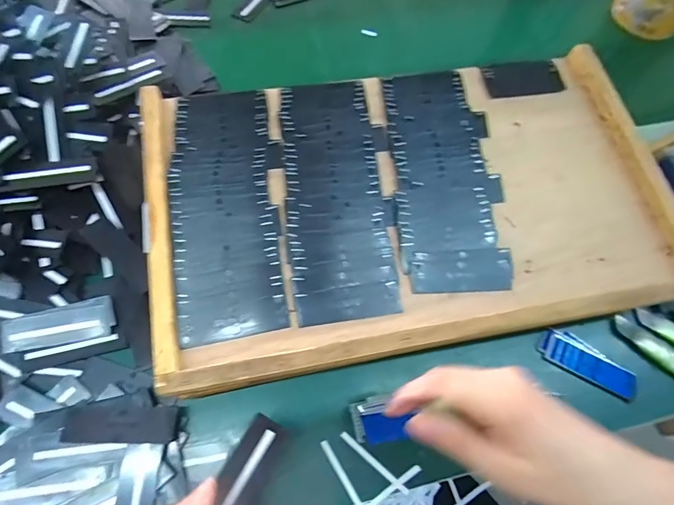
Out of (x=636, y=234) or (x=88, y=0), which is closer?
(x=636, y=234)

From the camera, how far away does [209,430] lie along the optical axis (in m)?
0.360

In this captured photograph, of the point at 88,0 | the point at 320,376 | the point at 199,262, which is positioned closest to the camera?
the point at 199,262

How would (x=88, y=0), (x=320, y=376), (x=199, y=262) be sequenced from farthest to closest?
(x=88, y=0), (x=320, y=376), (x=199, y=262)

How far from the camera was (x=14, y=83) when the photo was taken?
1.370ft

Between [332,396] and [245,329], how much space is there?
0.129 meters

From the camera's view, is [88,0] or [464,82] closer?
[464,82]

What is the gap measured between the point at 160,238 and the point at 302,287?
12.8 centimetres

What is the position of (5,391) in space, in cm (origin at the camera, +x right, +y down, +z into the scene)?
(-29.6, 12.5, 34.6)

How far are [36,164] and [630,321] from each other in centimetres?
64.5

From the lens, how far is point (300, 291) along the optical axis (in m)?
0.350

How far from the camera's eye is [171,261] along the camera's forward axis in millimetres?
346

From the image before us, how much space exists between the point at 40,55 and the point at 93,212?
0.188m

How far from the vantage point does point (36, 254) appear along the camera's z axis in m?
0.388

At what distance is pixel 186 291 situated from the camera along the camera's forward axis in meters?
0.339

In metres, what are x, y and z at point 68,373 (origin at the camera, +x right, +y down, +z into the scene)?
(-0.251, 0.114, 0.362)

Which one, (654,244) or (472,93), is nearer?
(654,244)

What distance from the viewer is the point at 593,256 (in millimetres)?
398

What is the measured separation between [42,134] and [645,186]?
0.616m

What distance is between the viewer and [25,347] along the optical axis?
0.358 m

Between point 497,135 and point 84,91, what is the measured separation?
17.85 inches

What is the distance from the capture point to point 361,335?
34.2cm

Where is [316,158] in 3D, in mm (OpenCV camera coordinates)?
(-20, -92, 402)
